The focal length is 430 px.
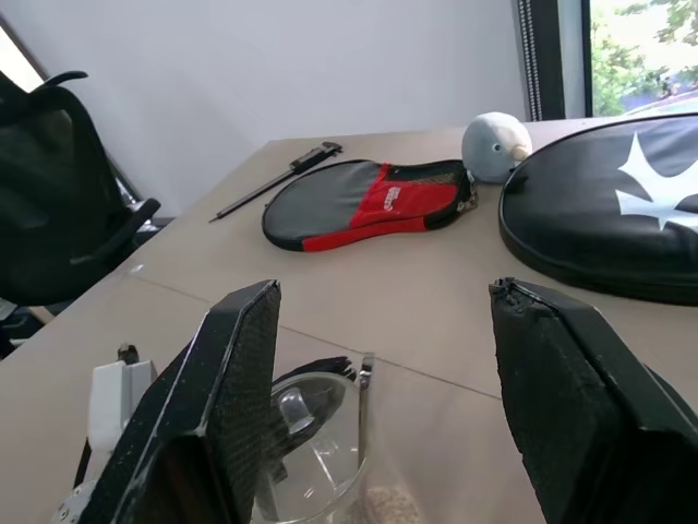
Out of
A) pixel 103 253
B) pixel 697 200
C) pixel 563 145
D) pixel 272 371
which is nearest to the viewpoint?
pixel 272 371

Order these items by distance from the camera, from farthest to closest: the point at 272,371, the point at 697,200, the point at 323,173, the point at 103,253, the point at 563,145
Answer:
1. the point at 103,253
2. the point at 323,173
3. the point at 563,145
4. the point at 697,200
5. the point at 272,371

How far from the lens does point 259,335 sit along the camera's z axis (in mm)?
81

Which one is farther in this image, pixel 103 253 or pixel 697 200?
pixel 103 253

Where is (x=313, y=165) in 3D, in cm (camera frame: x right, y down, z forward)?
(-4.6, -14.9, 65.3)

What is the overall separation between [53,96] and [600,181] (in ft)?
3.42

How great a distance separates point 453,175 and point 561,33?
0.69 meters

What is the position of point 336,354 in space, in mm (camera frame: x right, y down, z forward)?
(-6, 71, 337)

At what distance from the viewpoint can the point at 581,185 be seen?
340 millimetres

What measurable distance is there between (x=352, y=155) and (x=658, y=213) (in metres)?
0.41

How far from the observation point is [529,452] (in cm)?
7.8

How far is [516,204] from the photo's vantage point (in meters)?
0.36

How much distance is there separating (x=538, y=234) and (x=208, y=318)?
307 mm

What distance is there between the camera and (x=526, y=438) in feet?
0.26

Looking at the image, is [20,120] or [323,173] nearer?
[323,173]

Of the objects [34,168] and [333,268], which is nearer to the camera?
[333,268]

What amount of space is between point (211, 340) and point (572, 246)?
30.1cm

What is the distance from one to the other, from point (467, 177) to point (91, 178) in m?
0.85

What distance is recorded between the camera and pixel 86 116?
0.92 m

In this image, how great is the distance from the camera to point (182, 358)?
0.219 feet

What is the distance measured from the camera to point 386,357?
1.039ft

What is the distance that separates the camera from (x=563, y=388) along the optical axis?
0.07 m

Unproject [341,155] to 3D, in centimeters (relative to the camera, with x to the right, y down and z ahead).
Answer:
(-0.3, -16.0, 64.0)
